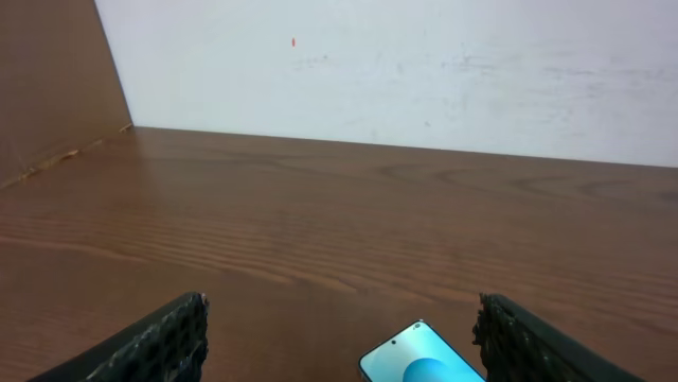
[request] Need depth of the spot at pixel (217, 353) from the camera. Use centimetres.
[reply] 26.3 centimetres
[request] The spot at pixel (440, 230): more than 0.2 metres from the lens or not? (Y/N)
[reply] Y
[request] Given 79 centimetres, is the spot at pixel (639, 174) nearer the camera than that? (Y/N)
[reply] Y
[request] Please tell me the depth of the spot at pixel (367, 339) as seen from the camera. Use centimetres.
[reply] 27.7 centimetres
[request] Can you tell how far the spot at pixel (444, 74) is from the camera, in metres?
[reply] 0.534 metres
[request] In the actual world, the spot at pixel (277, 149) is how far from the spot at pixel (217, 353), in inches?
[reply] 15.0 inches
